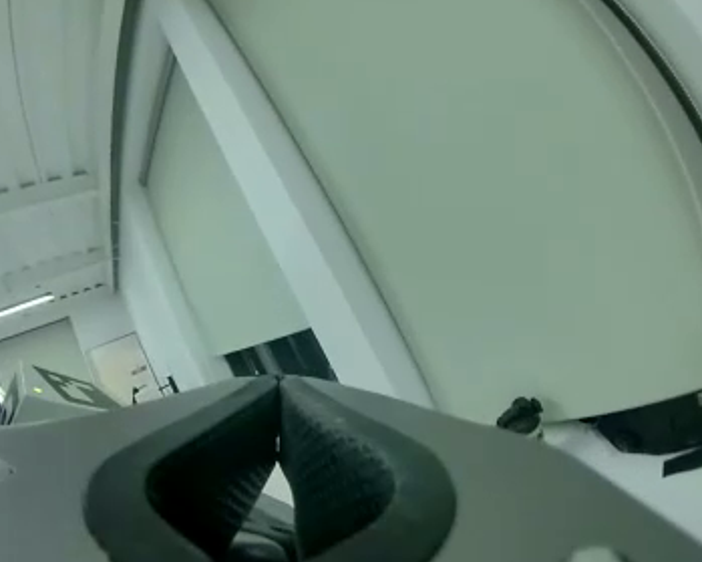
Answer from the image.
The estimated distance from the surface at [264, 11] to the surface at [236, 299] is 1.242 m.
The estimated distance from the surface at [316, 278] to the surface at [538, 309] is 0.498 m.
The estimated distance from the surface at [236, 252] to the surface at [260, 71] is 0.784 m.
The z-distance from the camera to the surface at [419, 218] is 0.656 m.
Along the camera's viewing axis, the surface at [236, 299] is 1.448 m out.
